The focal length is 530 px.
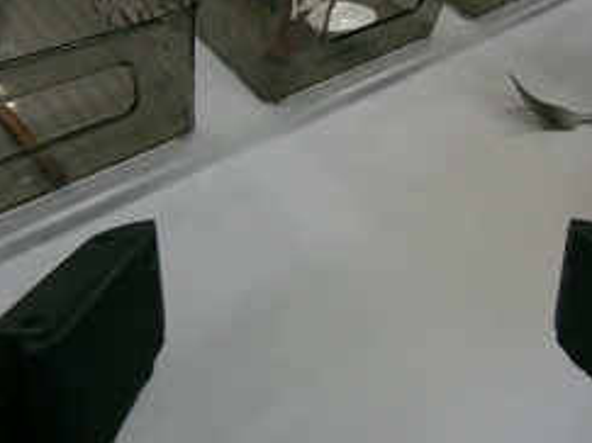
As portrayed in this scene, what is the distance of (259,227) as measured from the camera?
0.258 metres

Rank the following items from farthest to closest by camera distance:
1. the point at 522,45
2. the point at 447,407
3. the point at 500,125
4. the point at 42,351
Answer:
the point at 522,45, the point at 500,125, the point at 447,407, the point at 42,351

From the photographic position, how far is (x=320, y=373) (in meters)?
0.220

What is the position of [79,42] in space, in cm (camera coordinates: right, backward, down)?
(-8.2, -20.3, -6.8)

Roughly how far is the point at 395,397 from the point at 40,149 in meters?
0.184

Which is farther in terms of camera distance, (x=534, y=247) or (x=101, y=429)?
(x=534, y=247)

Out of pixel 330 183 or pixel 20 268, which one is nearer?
pixel 20 268

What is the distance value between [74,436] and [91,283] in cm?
2.0

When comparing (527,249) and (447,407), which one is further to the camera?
(527,249)

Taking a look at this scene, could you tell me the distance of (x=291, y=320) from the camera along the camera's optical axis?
23.3 cm

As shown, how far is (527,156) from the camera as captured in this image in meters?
0.312

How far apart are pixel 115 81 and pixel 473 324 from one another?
22.9 centimetres

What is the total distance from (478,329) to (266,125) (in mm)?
156

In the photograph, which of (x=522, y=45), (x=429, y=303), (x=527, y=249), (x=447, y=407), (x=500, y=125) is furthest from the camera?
(x=522, y=45)

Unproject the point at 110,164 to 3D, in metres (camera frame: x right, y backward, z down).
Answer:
(-0.091, -0.264, -0.028)

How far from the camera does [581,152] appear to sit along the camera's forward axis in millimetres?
322

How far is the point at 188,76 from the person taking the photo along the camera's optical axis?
0.832 ft

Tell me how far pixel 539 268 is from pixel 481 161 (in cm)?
7.2

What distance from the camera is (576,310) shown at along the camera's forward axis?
0.090 m

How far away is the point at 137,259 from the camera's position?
0.087 metres

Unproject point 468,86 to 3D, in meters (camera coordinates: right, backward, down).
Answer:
(0.115, -0.343, -0.090)

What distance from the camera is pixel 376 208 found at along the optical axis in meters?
0.274

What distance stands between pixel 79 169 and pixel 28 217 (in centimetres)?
3.1
